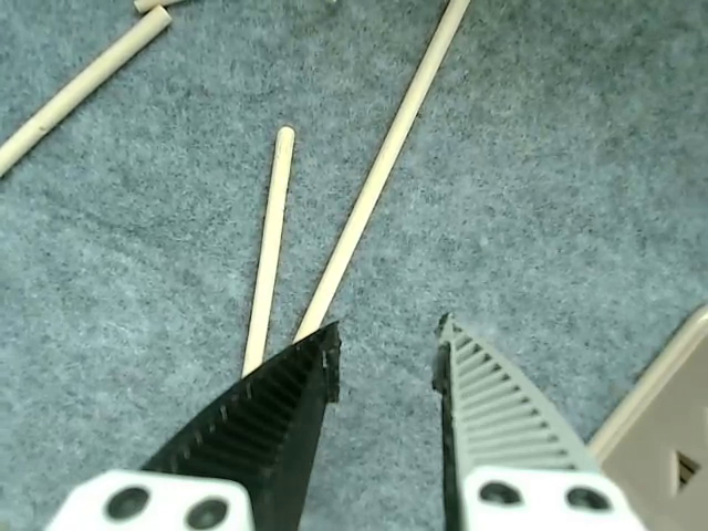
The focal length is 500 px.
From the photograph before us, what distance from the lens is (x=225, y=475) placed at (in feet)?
0.268

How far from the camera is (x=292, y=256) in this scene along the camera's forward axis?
157 millimetres

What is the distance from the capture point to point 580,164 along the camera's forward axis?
0.157 metres

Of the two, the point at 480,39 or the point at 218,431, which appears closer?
the point at 218,431

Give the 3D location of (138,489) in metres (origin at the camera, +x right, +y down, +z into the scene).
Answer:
(-0.030, 0.034, 0.075)

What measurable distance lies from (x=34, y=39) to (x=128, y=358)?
10.1 centimetres

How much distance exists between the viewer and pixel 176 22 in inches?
6.03

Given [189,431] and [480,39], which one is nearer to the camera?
[189,431]

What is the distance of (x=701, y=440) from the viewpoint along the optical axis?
0.134m

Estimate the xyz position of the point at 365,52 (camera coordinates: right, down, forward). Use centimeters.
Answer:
(0.7, -6.4, 15.5)

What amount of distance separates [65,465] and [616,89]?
206 millimetres

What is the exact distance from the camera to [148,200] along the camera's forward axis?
6.10 inches

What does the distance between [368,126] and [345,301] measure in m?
0.055

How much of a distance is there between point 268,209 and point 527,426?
9.7 centimetres

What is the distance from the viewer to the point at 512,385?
0.327 feet

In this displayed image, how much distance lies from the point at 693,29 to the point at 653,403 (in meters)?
0.117

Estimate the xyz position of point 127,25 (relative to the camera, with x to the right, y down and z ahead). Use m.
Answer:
(-0.065, -0.071, 0.153)

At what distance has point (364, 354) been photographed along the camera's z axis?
0.515 feet

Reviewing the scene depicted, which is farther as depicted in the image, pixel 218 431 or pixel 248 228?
pixel 248 228

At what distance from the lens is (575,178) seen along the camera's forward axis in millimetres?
157
